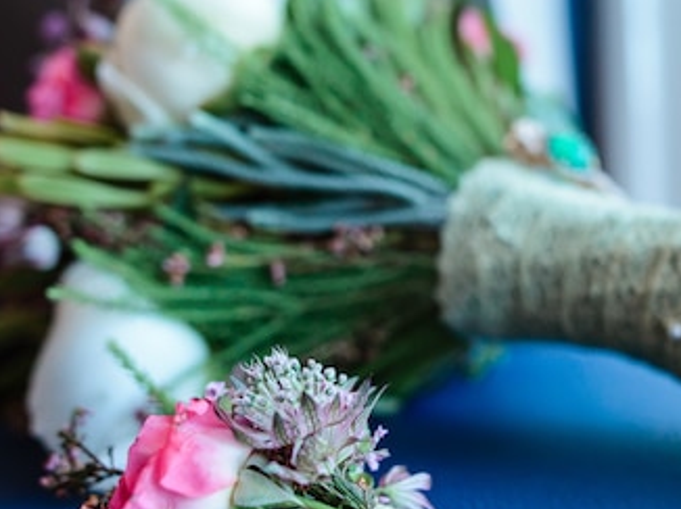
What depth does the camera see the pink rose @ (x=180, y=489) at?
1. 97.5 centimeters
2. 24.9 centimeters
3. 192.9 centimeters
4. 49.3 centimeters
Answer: 2
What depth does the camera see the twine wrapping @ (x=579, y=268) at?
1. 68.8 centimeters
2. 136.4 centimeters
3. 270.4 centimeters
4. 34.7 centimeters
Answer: 4
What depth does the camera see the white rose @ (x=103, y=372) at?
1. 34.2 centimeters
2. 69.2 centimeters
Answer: 1
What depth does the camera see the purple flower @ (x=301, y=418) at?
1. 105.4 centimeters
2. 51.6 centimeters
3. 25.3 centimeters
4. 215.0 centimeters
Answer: 3
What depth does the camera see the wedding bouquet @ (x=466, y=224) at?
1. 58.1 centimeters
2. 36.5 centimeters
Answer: 2
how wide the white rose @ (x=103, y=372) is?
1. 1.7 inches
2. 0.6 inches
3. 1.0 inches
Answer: 1
